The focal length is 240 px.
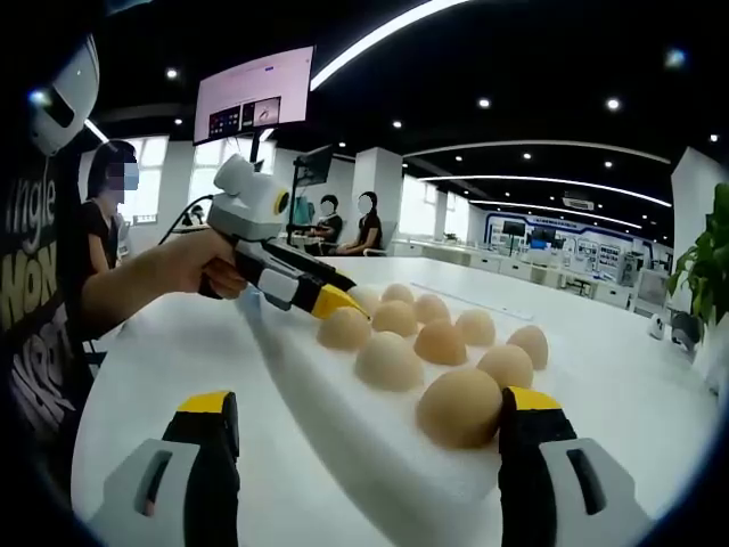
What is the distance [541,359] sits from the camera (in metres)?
0.140

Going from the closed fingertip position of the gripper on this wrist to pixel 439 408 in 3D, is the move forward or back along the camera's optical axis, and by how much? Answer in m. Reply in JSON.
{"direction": "back", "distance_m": 0.038}

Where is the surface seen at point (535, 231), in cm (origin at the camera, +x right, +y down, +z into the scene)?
(371.2, -114.7, 430.2)

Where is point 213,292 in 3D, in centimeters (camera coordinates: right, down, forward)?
(-16.7, 0.9, 22.2)

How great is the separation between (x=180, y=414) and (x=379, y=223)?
2553 millimetres

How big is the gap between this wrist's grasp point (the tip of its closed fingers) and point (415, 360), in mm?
21

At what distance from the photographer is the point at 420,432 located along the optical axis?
9.0cm

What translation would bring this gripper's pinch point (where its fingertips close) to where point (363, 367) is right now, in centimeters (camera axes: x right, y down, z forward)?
(-1.4, -0.7, 0.5)

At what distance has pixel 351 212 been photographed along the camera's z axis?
184.75 inches

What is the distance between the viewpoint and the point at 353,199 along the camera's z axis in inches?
180.77

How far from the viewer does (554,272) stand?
2.064 m

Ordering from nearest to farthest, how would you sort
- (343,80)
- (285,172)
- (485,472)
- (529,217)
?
(485,472)
(343,80)
(285,172)
(529,217)

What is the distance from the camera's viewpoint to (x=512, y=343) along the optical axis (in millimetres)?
161

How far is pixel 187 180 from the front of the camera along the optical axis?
321.9 cm

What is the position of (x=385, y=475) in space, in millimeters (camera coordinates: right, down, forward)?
(8, 83, 80)

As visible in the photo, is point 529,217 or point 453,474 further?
point 529,217

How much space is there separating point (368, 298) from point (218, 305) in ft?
0.734

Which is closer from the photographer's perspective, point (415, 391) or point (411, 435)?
point (411, 435)

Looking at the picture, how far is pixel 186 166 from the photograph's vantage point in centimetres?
312.9

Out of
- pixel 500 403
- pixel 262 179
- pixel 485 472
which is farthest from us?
pixel 262 179

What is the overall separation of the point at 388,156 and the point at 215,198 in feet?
15.647

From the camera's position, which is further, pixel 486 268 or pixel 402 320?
pixel 486 268

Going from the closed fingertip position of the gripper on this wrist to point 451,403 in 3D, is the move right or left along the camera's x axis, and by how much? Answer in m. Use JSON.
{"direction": "right", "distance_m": 0.023}

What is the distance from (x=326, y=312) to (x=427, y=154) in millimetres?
5204

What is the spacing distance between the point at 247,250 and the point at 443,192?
6.461m

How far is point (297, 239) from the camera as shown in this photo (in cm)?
224.9

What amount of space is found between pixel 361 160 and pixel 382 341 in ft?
16.215
